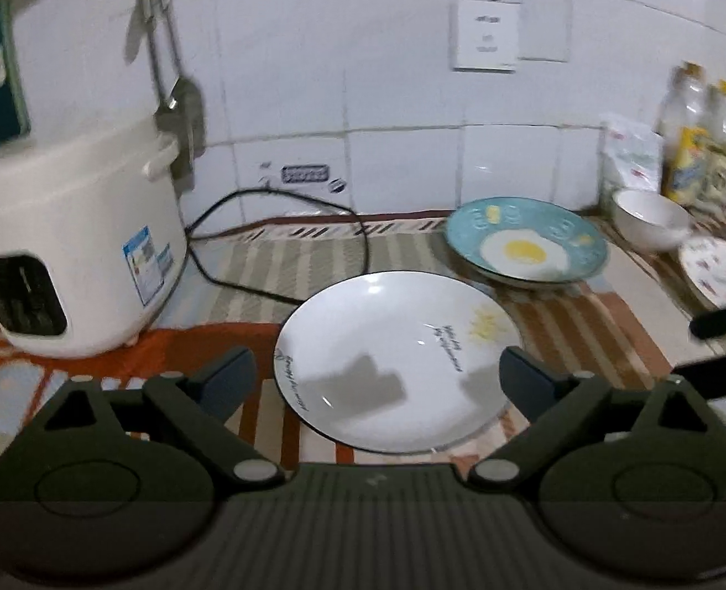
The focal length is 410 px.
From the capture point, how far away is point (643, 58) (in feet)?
1.408

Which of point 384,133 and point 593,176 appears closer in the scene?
point 384,133

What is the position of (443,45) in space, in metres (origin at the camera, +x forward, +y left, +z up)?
(0.433, -0.099, 0.303)

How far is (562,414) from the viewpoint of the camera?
3.06 inches

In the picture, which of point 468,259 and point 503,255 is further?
point 503,255

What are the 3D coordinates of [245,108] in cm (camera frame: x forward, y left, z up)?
(46.9, 15.1, 23.3)

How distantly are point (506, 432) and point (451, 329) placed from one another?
117 millimetres

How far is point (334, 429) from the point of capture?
289 mm

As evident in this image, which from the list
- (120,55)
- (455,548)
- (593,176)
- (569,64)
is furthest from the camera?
(593,176)

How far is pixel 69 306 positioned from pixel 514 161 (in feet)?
1.852

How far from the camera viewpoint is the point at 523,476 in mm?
60

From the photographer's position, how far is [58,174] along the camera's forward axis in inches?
9.94

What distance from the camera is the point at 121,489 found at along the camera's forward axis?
0.053 m

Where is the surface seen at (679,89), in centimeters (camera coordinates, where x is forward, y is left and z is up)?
(43.5, -49.0, 30.1)

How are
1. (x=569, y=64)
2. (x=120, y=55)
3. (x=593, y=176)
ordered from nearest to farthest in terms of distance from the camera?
1. (x=120, y=55)
2. (x=569, y=64)
3. (x=593, y=176)

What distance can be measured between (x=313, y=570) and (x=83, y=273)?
34.7 centimetres

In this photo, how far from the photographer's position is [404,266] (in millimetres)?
473

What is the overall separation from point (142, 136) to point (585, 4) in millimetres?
571

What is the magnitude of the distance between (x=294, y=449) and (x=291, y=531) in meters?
0.259

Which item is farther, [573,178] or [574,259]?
[573,178]

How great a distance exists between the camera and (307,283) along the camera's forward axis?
0.452 metres

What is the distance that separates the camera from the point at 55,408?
0.236ft

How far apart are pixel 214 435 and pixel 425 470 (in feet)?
0.132
